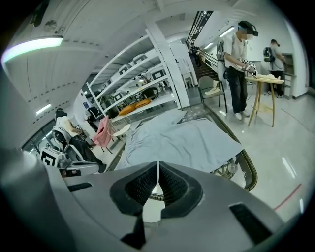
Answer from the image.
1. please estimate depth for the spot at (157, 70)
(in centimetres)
Approximately 131.5 cm.
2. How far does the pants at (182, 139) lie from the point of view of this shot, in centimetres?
Approximately 32.2 cm.
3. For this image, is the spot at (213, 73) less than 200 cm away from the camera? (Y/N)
N.
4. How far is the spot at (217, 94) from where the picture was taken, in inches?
Approximately 45.6 in.
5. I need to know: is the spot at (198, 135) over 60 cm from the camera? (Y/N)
N.
